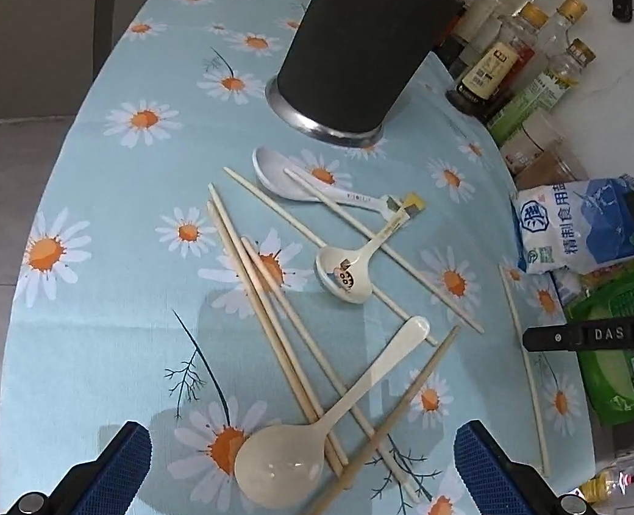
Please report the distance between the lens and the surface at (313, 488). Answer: 161 millimetres
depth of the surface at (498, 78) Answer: 433 millimetres
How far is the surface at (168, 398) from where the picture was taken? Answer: 169 millimetres
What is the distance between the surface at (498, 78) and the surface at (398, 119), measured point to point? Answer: 188 millimetres
